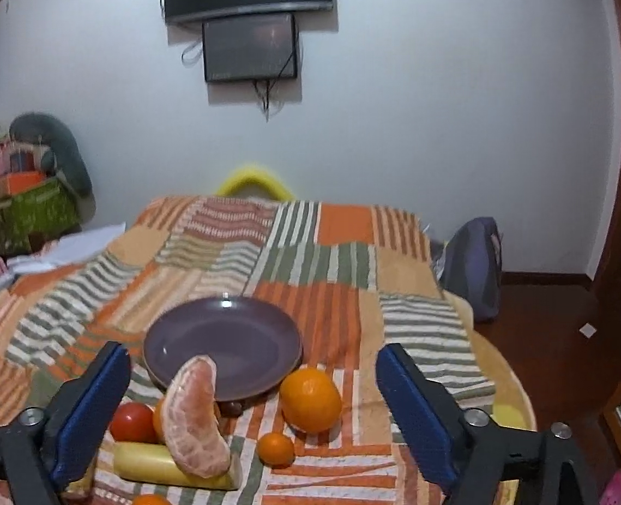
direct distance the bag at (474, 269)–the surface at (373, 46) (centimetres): 103
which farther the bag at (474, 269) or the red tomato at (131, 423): bag
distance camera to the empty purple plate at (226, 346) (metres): 0.40
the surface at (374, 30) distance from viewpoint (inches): 47
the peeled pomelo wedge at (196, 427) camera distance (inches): 9
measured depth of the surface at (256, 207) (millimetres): 783
